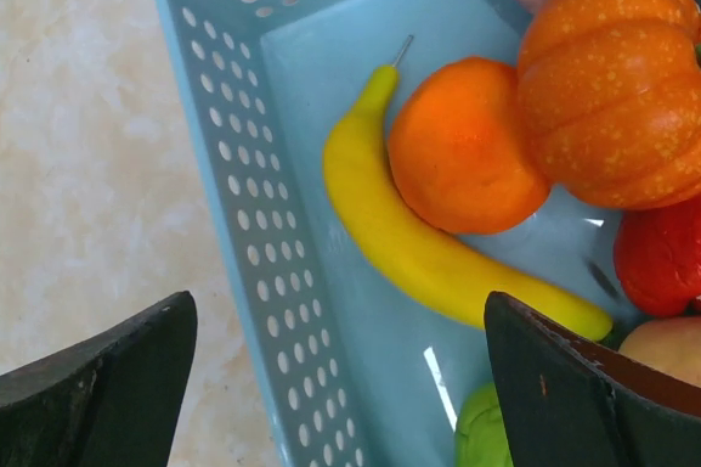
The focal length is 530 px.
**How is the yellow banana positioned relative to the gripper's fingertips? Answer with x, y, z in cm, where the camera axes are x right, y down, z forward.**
(4.3, -0.2, 7.6)

